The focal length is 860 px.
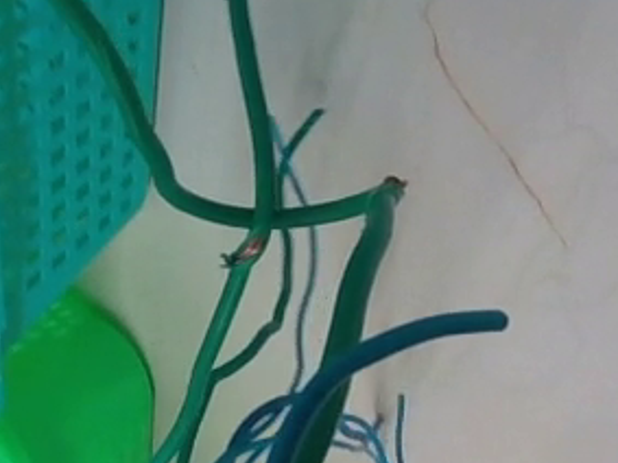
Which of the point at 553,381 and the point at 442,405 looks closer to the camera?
the point at 553,381

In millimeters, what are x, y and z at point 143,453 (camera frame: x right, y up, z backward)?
(-78, -104, -392)

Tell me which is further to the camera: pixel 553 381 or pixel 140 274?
pixel 140 274

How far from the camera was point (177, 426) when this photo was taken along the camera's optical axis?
378 millimetres

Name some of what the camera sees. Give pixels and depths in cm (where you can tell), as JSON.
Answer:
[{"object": "cables", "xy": [289, 426]}, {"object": "green basket", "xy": [38, 448], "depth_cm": 30.8}]

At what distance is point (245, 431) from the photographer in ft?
1.18

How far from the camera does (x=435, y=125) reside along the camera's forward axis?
249mm

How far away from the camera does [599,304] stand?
23.8 cm

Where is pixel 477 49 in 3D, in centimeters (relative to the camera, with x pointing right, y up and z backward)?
(4.3, 4.6, -23.3)

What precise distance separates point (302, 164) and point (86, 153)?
0.07 metres

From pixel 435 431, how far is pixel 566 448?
0.05 m

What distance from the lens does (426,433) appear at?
0.964 ft

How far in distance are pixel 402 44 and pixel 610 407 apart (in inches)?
4.58

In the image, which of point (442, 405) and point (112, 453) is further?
point (112, 453)

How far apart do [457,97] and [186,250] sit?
137 millimetres

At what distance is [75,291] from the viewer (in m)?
0.40

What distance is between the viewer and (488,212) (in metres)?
0.25

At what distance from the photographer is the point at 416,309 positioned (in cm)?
27.7
